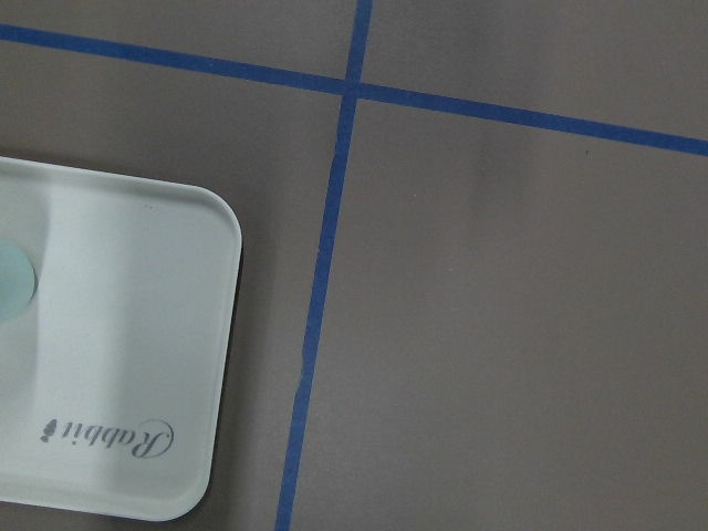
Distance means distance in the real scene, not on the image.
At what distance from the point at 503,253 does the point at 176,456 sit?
0.863 feet

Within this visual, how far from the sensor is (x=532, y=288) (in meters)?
0.350

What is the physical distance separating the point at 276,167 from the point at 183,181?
0.062m

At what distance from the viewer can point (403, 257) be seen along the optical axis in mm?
347

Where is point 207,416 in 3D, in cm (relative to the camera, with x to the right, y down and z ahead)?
(-10.0, 10.4, 34.8)

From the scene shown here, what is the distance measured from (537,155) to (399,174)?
9.4 centimetres

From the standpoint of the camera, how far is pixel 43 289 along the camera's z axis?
0.339 meters

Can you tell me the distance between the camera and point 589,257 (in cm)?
35.0

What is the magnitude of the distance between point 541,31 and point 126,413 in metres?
0.379

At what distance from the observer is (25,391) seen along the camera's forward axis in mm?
343

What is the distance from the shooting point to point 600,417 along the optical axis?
35.8 cm

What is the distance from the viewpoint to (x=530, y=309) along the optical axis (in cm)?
35.1

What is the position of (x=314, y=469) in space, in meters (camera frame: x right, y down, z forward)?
(-0.027, 0.143, 0.355)

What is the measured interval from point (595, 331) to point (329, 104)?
0.786 ft

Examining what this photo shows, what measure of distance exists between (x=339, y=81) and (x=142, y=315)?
0.670ft

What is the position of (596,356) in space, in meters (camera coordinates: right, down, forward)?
(0.169, 0.065, 0.355)

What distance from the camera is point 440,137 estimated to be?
13.46 inches

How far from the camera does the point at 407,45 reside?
0.337m
